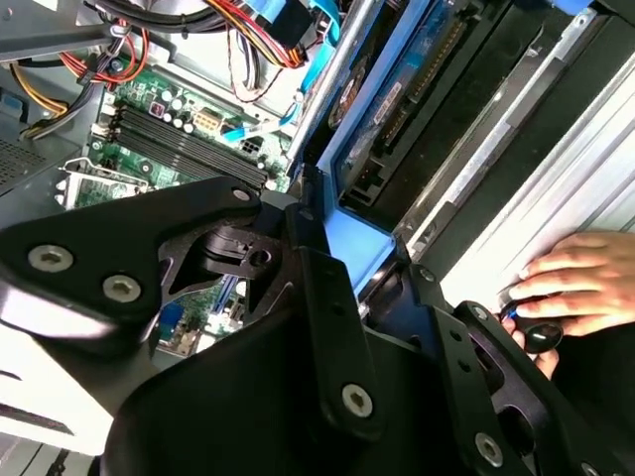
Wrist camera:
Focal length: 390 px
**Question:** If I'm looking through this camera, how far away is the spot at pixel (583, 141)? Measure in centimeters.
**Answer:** 34.9 centimeters

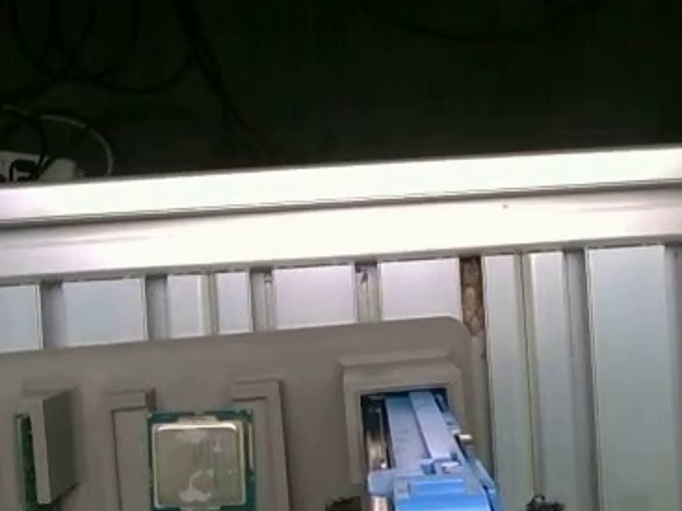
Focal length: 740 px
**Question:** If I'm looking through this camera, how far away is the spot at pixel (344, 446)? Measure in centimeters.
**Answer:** 26.9 centimeters

